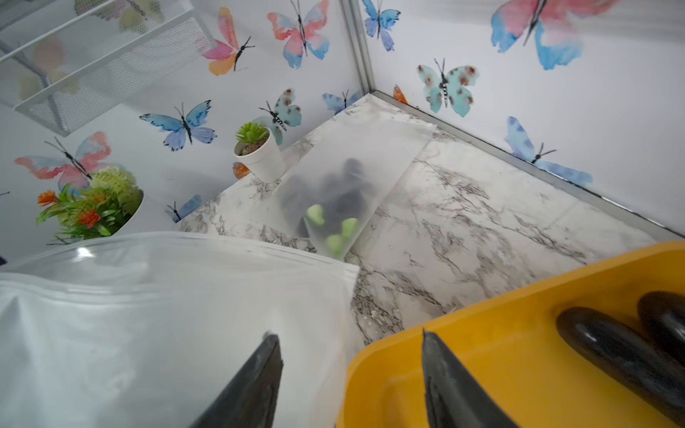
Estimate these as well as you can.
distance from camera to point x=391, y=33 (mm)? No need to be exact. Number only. 511
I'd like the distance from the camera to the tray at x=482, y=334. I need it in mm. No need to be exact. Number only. 250
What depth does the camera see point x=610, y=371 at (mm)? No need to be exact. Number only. 203
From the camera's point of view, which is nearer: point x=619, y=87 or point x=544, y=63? point x=619, y=87
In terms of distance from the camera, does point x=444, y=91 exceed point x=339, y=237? yes
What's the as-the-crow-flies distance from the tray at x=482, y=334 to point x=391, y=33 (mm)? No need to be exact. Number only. 544
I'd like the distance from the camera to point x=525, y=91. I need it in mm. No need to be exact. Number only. 341
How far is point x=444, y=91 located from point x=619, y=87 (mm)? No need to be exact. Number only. 259
